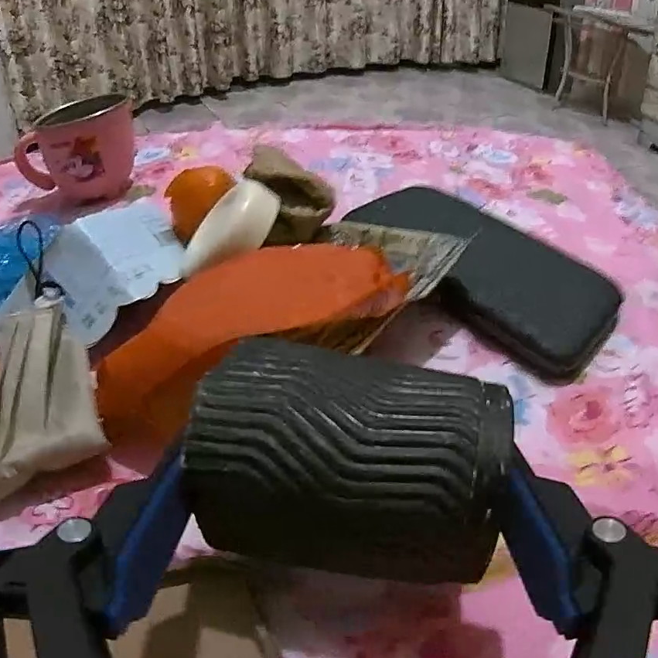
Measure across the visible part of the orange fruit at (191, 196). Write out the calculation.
Physical size ~ 4.1 cm
Edges: (172, 220), (216, 166)
Size in pixels = sqrt((216 - 172)**2 + (220 - 166)**2) = 70 px
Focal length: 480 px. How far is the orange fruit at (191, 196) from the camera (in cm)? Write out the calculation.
Distance = focal length * physical size / size in pixels = 480 * 4.1 / 70 = 28.1 cm
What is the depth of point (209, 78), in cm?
208.9
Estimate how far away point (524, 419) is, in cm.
17.9
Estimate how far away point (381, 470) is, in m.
0.094
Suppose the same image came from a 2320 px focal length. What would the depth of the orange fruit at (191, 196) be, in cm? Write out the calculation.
Distance = focal length * physical size / size in pixels = 2320 * 4.1 / 70 = 135.9 cm
